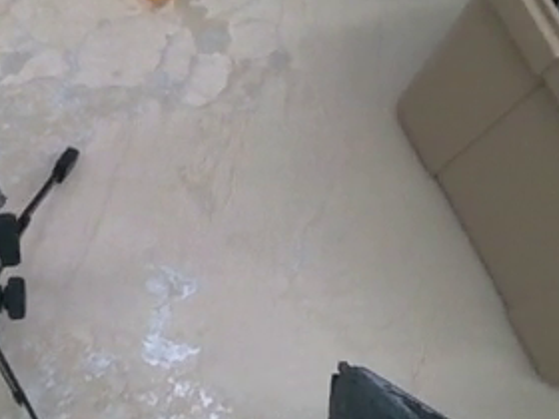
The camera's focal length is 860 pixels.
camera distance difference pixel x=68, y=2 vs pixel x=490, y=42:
86 mm.
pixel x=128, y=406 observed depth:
467 mm.
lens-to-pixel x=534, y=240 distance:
485 mm.
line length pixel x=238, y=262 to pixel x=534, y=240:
160 mm.
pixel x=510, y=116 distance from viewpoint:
463 mm.
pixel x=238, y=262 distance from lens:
512 mm.
